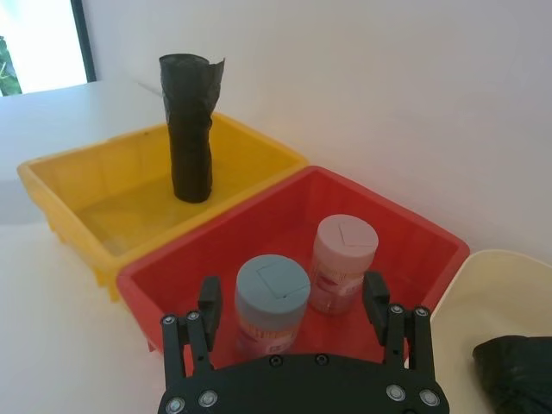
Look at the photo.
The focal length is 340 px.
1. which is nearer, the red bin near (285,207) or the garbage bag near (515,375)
The garbage bag.
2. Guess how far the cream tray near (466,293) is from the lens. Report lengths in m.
It's about 0.313 m away.
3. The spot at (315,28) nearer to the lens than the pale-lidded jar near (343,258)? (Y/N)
N
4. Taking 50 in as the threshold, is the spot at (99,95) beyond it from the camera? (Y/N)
N
